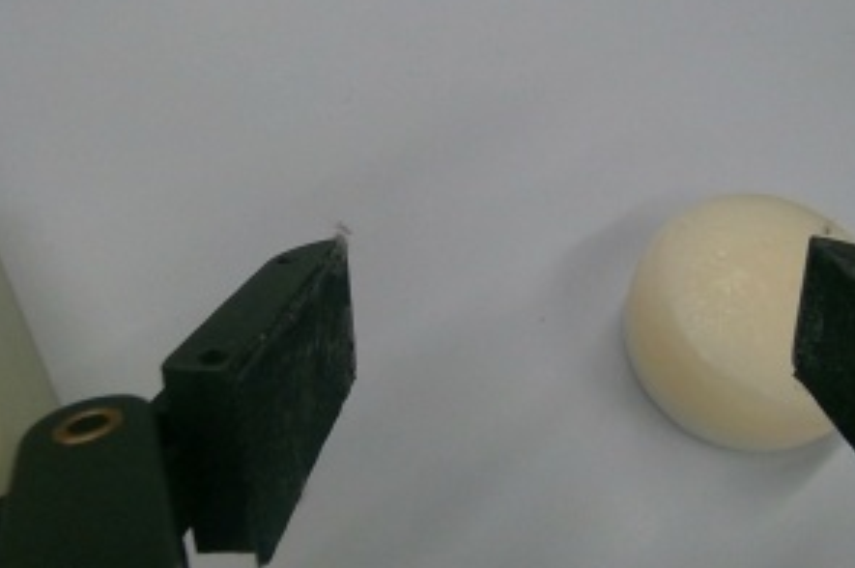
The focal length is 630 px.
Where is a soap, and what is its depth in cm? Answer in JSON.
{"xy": [711, 305], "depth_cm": 15.2}
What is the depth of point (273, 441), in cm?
7.3
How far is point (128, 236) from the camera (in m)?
0.194
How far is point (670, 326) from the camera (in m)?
0.152
